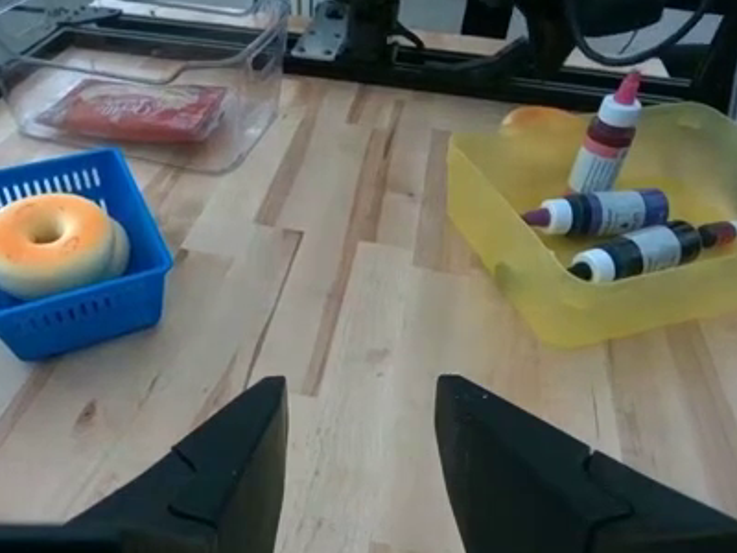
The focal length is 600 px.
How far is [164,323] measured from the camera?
0.386 meters

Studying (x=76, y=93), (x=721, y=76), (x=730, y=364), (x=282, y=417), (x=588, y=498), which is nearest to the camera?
(x=588, y=498)

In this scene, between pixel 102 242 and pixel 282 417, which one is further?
pixel 102 242

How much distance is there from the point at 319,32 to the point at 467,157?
334 mm

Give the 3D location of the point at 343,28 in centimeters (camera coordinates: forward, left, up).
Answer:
(72.3, 3.2, 29.7)

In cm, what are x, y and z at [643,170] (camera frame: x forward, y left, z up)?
(58.1, -25.3, 9.8)

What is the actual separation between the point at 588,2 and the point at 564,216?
165mm

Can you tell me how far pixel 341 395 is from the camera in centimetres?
36.0

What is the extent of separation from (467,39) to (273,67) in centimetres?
33.8

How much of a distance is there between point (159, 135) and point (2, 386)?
274 millimetres

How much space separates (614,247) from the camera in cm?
44.5

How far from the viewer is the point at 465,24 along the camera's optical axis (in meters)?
1.049

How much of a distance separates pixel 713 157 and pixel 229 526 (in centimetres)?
61.0

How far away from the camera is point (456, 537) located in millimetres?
302

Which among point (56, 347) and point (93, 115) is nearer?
point (56, 347)

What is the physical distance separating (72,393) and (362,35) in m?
0.491

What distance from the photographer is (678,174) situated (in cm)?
58.3

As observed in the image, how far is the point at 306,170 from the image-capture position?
0.545m

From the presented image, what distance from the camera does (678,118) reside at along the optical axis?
57.4 centimetres

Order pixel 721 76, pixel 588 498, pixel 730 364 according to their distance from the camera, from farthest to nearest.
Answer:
pixel 721 76 > pixel 730 364 > pixel 588 498

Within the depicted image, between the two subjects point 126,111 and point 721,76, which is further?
point 721,76

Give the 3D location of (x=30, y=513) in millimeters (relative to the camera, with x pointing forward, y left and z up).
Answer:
(282, 171, -120)

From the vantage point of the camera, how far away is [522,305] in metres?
0.430
